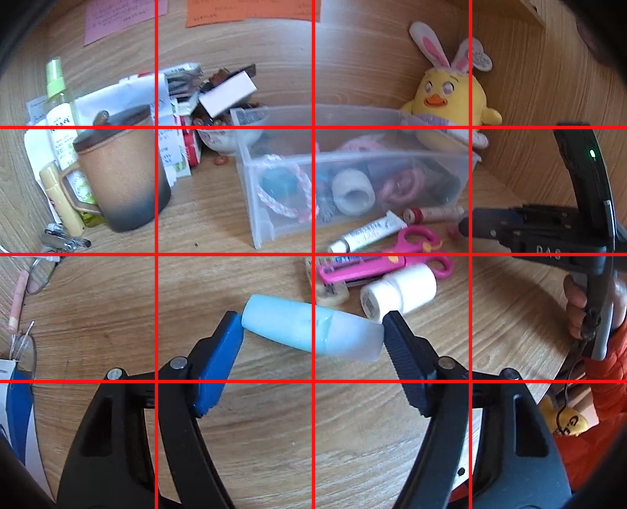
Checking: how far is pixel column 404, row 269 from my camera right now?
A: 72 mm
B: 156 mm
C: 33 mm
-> B
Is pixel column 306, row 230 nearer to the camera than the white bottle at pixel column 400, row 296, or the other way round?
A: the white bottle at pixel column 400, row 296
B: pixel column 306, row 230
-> A
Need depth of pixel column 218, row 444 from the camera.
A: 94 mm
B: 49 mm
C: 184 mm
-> A
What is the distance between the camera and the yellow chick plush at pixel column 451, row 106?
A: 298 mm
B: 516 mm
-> A
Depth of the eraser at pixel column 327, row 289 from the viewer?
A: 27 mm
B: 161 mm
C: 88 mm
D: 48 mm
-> B
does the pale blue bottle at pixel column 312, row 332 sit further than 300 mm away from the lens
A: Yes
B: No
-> B
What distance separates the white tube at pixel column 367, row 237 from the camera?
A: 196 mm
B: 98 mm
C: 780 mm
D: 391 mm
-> A
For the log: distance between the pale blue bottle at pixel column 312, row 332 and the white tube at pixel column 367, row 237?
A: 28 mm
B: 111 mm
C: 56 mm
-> B
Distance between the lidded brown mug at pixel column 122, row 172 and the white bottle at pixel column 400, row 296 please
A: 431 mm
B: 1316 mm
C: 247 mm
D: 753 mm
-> C
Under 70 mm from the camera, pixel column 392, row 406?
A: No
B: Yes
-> A
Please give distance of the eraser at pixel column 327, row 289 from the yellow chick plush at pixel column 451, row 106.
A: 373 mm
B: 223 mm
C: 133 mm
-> A
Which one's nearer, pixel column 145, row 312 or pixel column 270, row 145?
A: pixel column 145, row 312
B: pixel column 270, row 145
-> A
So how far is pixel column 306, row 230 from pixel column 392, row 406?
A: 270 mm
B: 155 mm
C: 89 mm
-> B
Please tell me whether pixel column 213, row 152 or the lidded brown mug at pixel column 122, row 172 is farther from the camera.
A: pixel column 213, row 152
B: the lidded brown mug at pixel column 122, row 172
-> A
